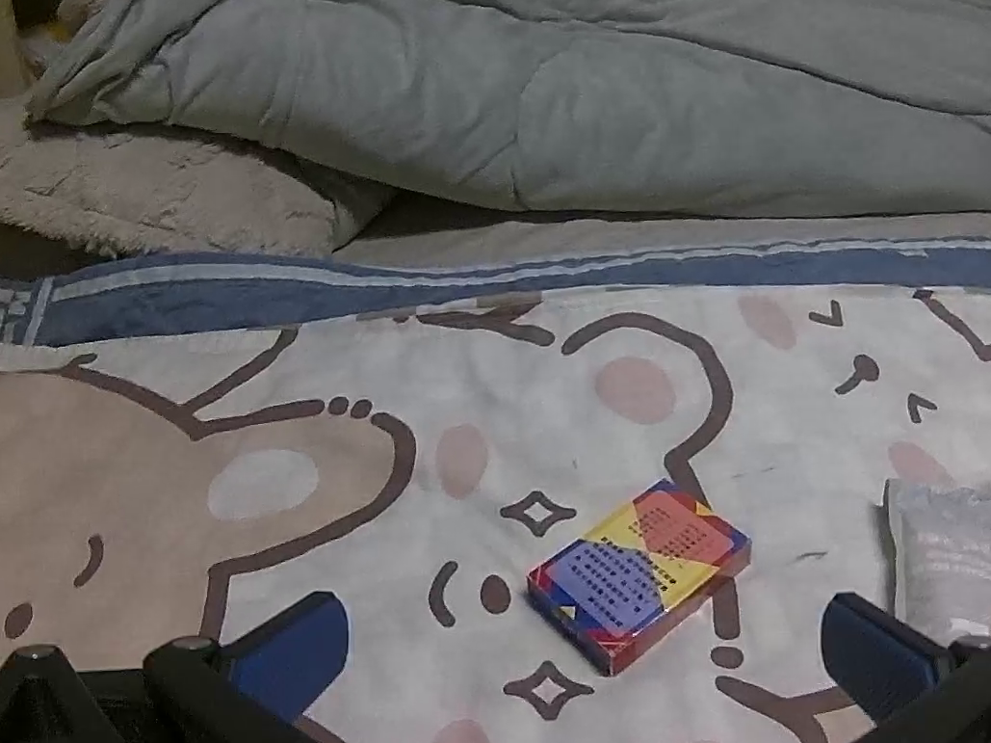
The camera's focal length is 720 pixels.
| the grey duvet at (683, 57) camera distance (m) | 0.60 |
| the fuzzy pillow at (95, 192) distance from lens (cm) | 43 |
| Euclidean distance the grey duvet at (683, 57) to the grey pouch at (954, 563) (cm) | 51 |
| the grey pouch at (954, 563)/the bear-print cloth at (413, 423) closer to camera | grey pouch |
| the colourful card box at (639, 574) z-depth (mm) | 321 |
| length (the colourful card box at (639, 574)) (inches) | 4 |
